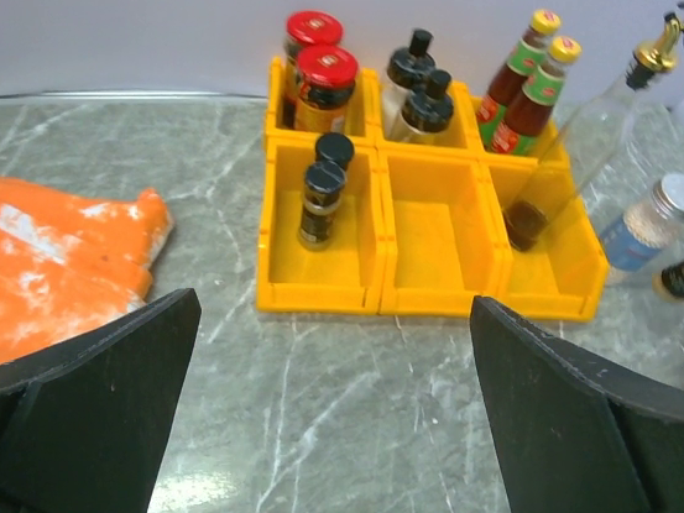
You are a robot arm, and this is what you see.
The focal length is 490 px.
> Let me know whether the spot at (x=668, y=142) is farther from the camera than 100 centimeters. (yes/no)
no
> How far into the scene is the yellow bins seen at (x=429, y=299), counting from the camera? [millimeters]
488 millimeters
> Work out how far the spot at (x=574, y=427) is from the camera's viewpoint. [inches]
3.1 inches
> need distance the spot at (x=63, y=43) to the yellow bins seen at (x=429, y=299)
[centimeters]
51.0 centimeters
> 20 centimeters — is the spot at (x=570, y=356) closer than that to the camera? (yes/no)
yes
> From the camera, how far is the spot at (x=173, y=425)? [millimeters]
426 millimeters
